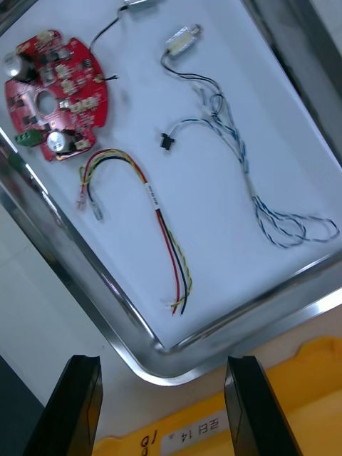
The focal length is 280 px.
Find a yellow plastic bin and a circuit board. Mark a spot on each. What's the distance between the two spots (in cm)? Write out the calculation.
Yellow plastic bin: at (310, 392), depth ~ 21.4 cm
Circuit board: at (78, 87), depth ~ 21.2 cm
Gap across the image ~ 29.2 cm
Depth gap = 21.4 - 21.2 = 0.2 cm
Total distance = sqrt(gap across the image**2 + depth gap**2) = sqrt(29.2**2 + 0.2**2) = 29.2 cm
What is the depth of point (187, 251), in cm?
24.7
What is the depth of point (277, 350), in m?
0.27
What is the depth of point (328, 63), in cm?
18.2
